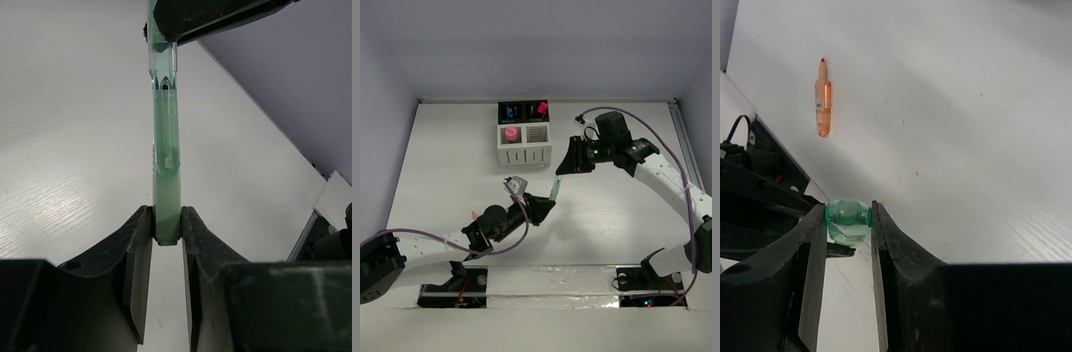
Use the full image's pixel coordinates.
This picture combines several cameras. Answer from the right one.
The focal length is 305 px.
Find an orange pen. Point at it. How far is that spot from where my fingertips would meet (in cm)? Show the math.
Where the fingertips would meet: at (849, 209), depth ≈ 14.9 cm
Orange pen: at (822, 98), depth ≈ 45.6 cm
Ahead = object depth − fingertip depth = 45.6 − 14.9 = 30.7 cm
Right of the fingertips ≈ -5.2 cm
Down from the fingertips ≈ -12.6 cm
Distance = √(ahead² + right² + down²) = √(30.7² + (-5.2)² + (-12.6)²) = 33.6 cm
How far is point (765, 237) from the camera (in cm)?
22.6
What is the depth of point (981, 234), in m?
0.334
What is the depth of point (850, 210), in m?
0.133
